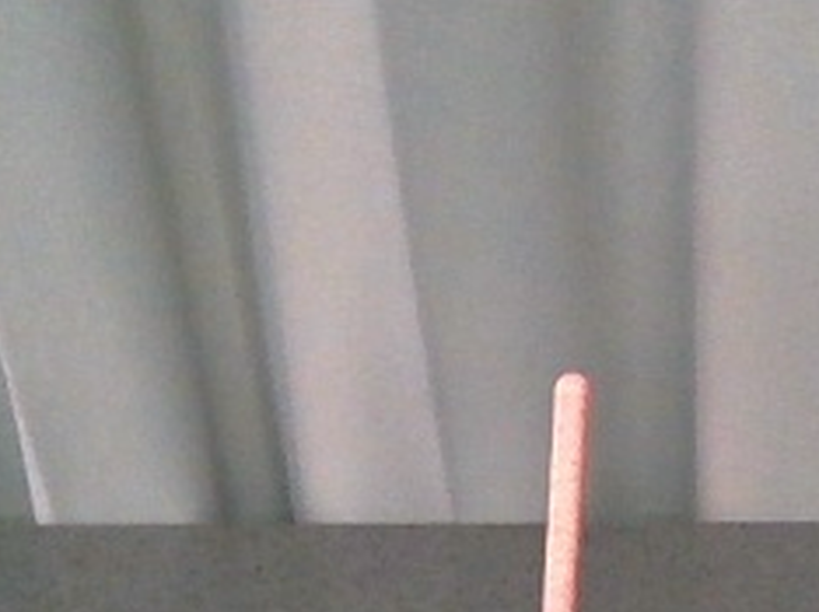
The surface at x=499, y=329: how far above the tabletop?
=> 4.0 inches
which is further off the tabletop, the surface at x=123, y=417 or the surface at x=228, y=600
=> the surface at x=123, y=417
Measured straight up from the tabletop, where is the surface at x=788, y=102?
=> 7.9 inches
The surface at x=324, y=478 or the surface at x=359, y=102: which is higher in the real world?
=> the surface at x=359, y=102
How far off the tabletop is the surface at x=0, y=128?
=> 7.9 inches
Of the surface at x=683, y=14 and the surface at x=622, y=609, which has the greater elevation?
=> the surface at x=683, y=14
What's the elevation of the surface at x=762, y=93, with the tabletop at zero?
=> 8.1 inches
